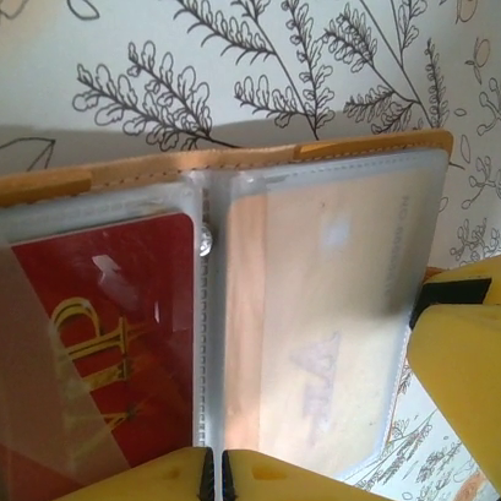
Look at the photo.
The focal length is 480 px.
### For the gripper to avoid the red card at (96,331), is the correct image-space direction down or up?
down

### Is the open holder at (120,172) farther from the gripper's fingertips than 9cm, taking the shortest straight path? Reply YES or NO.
NO

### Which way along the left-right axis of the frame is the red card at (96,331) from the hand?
left

